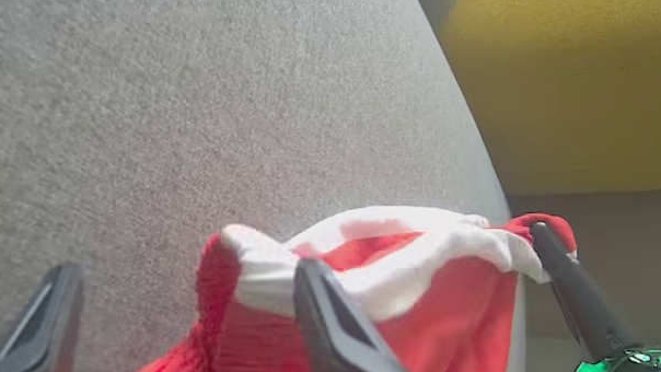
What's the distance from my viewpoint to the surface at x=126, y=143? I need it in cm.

12.0

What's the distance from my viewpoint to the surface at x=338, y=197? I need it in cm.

21.1

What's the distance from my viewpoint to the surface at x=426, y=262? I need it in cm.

15.5

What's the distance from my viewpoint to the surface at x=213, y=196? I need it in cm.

14.8

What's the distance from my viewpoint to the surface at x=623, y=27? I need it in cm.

61.0

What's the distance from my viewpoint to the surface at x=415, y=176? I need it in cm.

28.5

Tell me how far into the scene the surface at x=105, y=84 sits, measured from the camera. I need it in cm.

11.5

